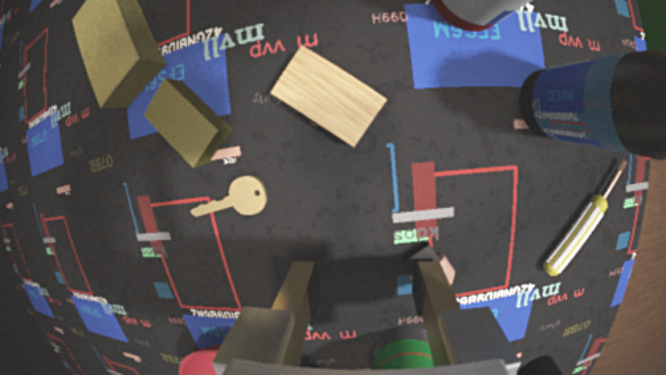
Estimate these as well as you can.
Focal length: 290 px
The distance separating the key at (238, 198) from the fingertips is 9.1 centimetres.
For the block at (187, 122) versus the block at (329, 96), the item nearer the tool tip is the block at (329, 96).
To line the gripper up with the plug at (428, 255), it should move 3.7 centimetres right and 1.2 centimetres up.
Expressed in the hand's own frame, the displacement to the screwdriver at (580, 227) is 15.0 centimetres right, 2.8 centimetres up and 0.3 centimetres forward.
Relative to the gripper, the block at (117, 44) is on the left.
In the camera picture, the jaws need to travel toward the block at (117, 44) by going up.
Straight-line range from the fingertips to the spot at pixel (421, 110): 10.2 centimetres.
